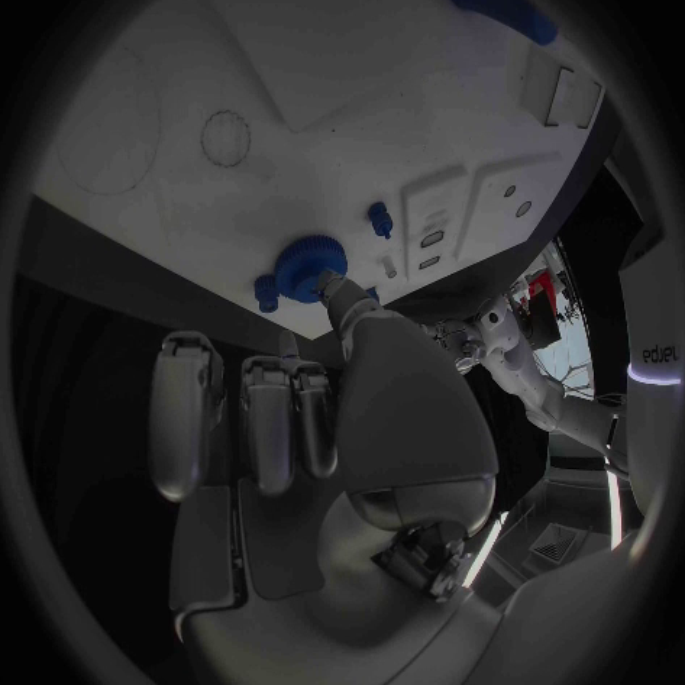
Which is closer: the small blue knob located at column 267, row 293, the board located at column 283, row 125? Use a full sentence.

Comparing how far the small blue knob located at column 267, row 293 and the board located at column 283, row 125 are from the camera, the nearer is the board.

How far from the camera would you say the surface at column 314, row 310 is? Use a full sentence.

Along the camera's viewing axis, the surface at column 314, row 310 is 229 mm out.

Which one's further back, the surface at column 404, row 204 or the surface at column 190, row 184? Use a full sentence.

Comparing how far the surface at column 404, row 204 and the surface at column 190, row 184 are from the camera, the farther is the surface at column 404, row 204.

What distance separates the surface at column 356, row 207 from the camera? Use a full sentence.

The surface at column 356, row 207 sits 121 mm from the camera.

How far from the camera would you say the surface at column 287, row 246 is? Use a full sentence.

The surface at column 287, row 246 is at a depth of 132 mm.

